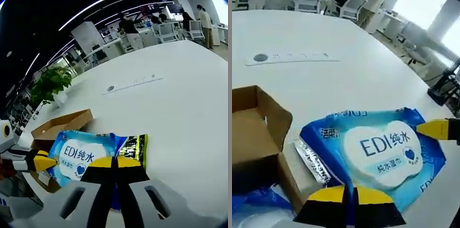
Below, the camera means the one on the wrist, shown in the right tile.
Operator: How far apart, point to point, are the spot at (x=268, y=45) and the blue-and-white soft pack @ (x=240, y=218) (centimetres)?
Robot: A string stretched from the spot at (x=268, y=45) to the blue-and-white soft pack @ (x=240, y=218) would measure 46.9 cm.
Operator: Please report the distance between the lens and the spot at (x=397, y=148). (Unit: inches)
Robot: The range from the camera to the spot at (x=397, y=148) is 6.2 in.
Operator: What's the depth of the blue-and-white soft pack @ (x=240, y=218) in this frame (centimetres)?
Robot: The estimated depth of the blue-and-white soft pack @ (x=240, y=218) from the camera is 10.5 cm.
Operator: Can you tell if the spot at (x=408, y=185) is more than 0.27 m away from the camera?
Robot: No
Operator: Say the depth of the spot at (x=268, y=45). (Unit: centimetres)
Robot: The spot at (x=268, y=45) lies at roughly 41.4 cm from the camera.
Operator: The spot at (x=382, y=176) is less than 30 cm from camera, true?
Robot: Yes
